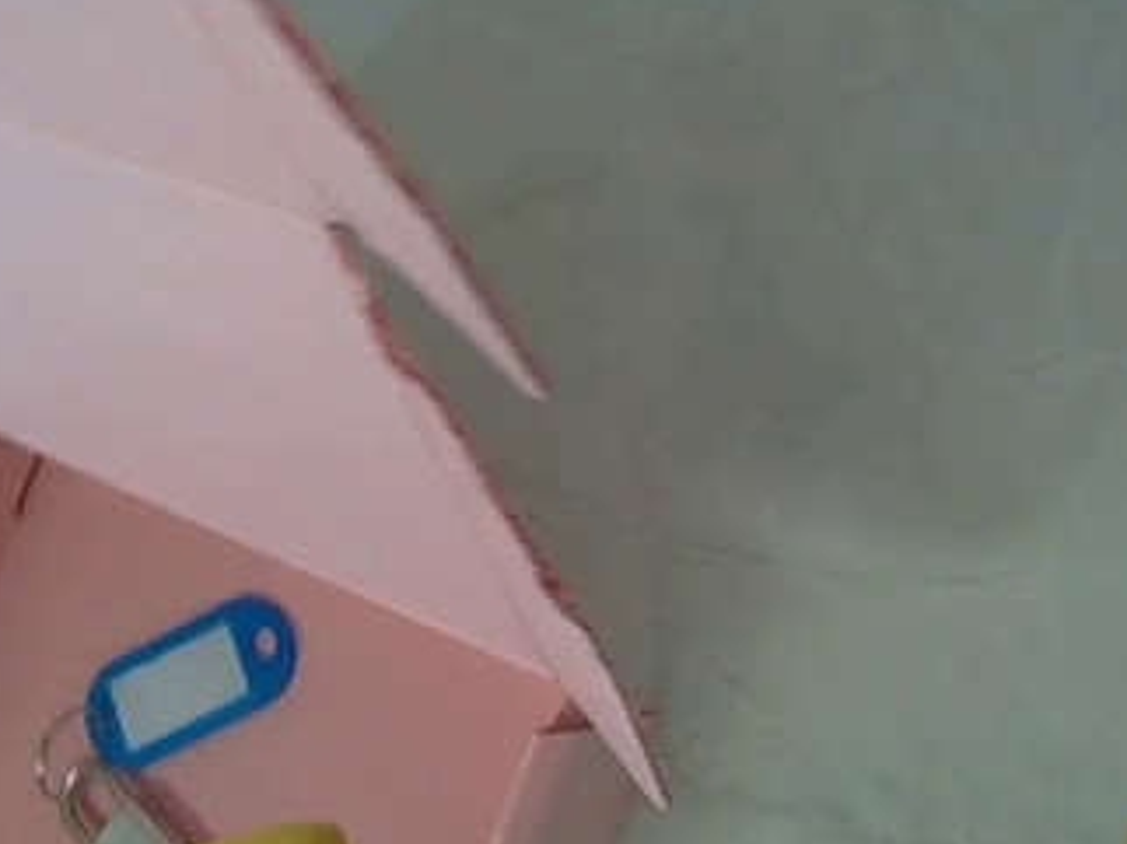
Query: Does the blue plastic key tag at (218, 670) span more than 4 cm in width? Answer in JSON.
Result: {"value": false}
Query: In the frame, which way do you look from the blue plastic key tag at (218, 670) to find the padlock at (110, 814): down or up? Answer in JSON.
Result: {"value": "down"}
